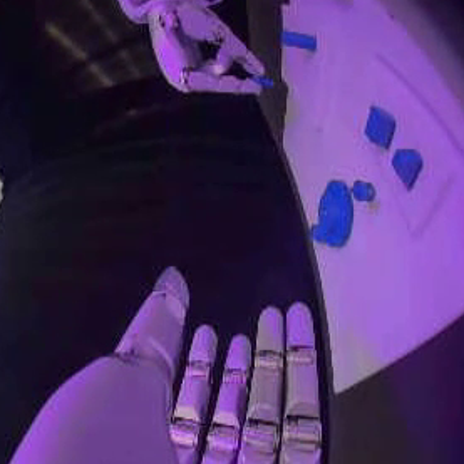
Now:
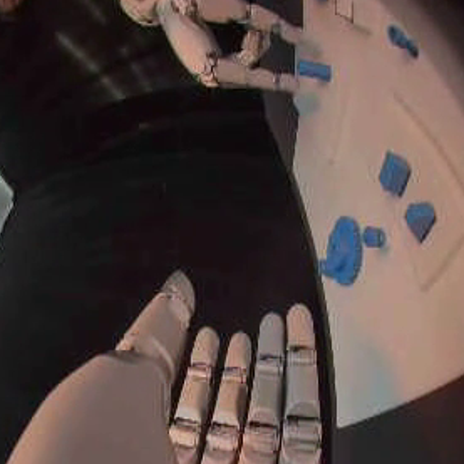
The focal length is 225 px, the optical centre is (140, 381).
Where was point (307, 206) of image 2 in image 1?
[297, 178]
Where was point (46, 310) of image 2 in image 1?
[37, 299]
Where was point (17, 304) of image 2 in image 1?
[8, 295]
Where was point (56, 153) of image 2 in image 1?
[44, 143]
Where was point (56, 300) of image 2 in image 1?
[47, 289]
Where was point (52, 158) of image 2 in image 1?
[41, 148]
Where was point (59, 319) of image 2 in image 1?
[50, 307]
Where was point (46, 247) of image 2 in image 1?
[36, 236]
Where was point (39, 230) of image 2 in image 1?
[29, 220]
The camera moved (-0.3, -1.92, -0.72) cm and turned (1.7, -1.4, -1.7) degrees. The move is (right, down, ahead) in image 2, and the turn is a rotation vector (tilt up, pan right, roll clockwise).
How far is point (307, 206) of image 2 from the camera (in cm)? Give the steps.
In image 1: (297, 178)
Lens distortion: too large to triangulate
Depth ≈ 24.4 cm
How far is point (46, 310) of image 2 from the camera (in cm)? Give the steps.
In image 1: (37, 299)
Lens distortion: too large to triangulate
Depth ≈ 86.1 cm
